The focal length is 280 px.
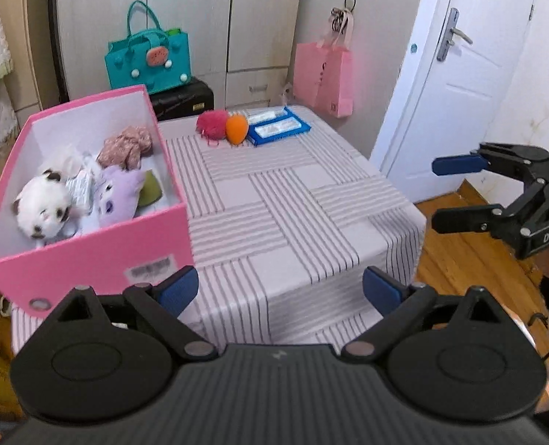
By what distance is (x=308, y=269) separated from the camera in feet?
1.028

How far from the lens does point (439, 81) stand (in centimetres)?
81.9

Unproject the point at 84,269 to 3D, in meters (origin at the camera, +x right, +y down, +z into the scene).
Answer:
(-0.159, 0.042, 0.188)

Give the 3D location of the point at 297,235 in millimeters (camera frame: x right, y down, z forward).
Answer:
(29, 17, 346)

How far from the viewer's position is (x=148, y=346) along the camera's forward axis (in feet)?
0.196

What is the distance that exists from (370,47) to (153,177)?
0.893 meters

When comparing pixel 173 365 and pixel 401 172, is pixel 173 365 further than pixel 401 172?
No

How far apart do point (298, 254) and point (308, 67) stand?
990mm

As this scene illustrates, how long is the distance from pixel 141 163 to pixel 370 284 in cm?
38.8

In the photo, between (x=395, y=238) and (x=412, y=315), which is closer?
(x=412, y=315)

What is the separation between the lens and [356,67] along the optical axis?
0.894 metres

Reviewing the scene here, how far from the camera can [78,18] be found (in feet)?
1.900

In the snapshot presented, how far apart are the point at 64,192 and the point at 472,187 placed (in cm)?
199.4

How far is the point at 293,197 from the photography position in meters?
0.393

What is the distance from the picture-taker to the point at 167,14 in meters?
0.774

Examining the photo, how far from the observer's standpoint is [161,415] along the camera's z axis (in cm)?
3.9

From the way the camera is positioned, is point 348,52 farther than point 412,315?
Yes

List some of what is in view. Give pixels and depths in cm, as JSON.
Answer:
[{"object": "striped table", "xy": [294, 213], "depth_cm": 37.1}, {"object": "red fuzzy ball", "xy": [212, 124], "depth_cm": 44.9}, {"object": "orange soft toy", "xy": [236, 129], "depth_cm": 44.7}]
